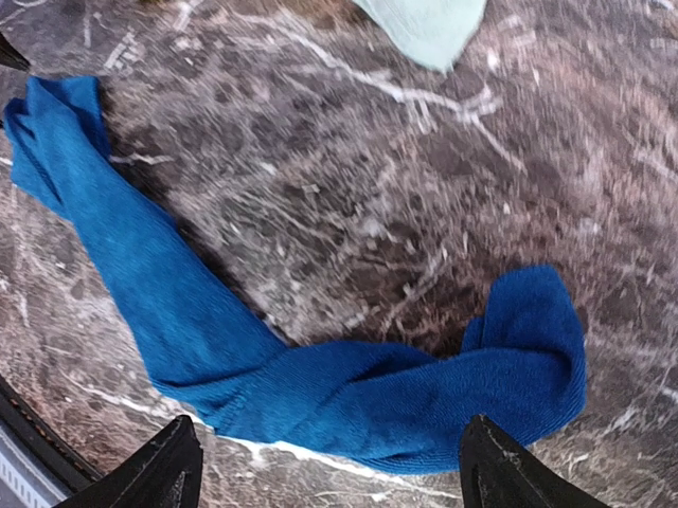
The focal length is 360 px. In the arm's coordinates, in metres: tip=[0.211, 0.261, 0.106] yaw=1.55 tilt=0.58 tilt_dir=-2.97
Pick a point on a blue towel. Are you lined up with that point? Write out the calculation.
Blue towel: at (387, 406)
Spot straight below the gripper: (349, 387)
Error right in the picture ≈ 0.017 m
Error up in the picture ≈ -0.008 m
Picture right, in the arm's axes = (cos(yaw), sin(yaw)) = (cos(1.55), sin(1.55)) = (0.021, 1.000)
Picture up, in the arm's axes = (-sin(yaw), cos(yaw)) = (-1.000, 0.021)
Move = error right × picture right + error up × picture up = 0.017 × (0.021, 1.000) + (-0.008) × (-1.000, 0.021) = (0.008, 0.017) m
Goal = tip + move = (0.211, 0.261) + (0.008, 0.017) = (0.219, 0.278) m
Distance to move = √(0.008² + 0.017²) = 0.019 m
Lined up (within 0.02 m)? 0.019 < 0.02, so yes
